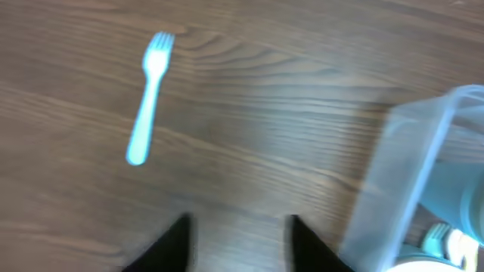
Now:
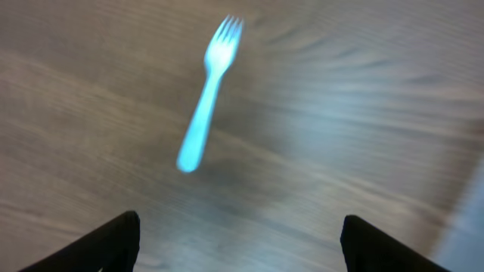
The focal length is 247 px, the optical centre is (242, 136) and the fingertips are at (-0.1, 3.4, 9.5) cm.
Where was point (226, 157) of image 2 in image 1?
[171, 150]
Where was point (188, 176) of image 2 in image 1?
[141, 170]
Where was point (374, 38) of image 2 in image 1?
[285, 39]
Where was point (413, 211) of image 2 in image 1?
[332, 182]
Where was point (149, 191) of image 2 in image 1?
[105, 186]
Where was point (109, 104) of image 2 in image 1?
[60, 111]
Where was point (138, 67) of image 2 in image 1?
[84, 77]
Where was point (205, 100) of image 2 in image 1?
[147, 101]
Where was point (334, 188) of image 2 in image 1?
[263, 167]
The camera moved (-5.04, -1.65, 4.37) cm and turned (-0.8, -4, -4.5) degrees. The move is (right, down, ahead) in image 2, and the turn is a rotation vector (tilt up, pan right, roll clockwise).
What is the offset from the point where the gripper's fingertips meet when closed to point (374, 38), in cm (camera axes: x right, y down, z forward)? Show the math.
Same point in image 1: (285, 39)
Lens distortion: small
With the camera's turn undone = (285, 39) rotated by (0.8, 4, 4.5) degrees = (311, 38)
Shift in x = 311 - 374 = -63 px
Pixels from centre = 311 - 242 = 69 px
Depth = (focal length * move right - pixels from centre * move ahead) / shift = (247 * (-5.04) - 69 * 4.37) / (-63) = (-1244.88 - 301.53) / (-63) = -1546.41 / (-63) = 24.5 cm
Right of the camera ~ 13.3 cm
Down from the camera ~ -9.8 cm
From the fingertips = (right, down, depth) - fingertips = (13.3, -9.8, 24.5) - (-0.1, 3.4, 9.5) = (13.4, -13.2, 15.0) cm
Would closing now pinch that exact spot? no
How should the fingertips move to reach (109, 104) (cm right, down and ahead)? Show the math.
Same point in image 1: (60, 111)
Lens distortion: small
With the camera's turn undone = (60, 111) rotated by (0.8, 4, 4.5) degrees = (88, 96)
Shift in x = 88 - 109 = -21 px
Pixels from centre = 88 - 242 = -154 px
Depth = (focal length * move right - pixels from centre * move ahead) / shift = (247 * (-5.04) - (-154) * 4.37) / (-21) = (-1244.88 - (-672.98)) / (-21) = -571.9 / (-21) = 27.2 cm
Right of the camera ~ -14.9 cm
Down from the camera ~ -3.6 cm
From the fingertips = (right, down, depth) - fingertips = (-14.9, -3.6, 27.2) - (-0.1, 3.4, 9.5) = (-14.8, -7.0, 17.7) cm
Would closing now pinch that exact spot? no
